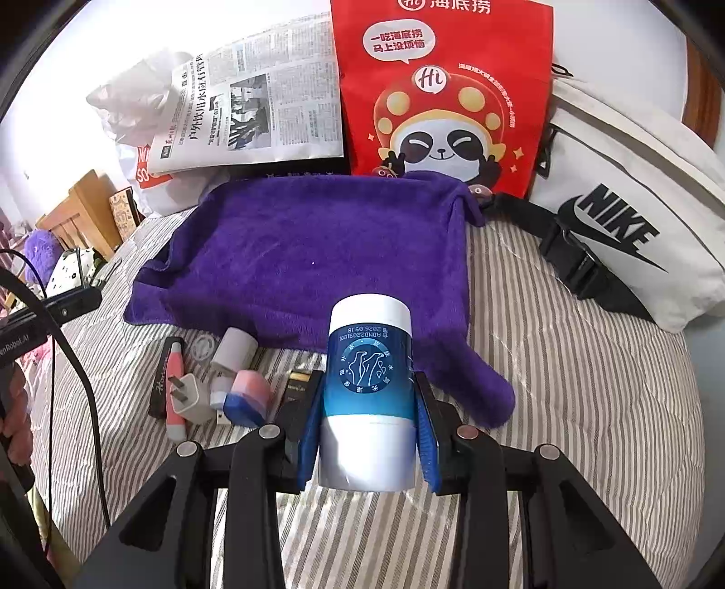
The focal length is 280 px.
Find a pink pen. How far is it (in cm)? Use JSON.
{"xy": [175, 364], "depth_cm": 19.0}
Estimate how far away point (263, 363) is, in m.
0.204
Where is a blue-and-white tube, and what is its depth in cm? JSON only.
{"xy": [368, 399], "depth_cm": 8.9}
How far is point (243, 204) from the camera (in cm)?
33.8
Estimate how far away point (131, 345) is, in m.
0.225
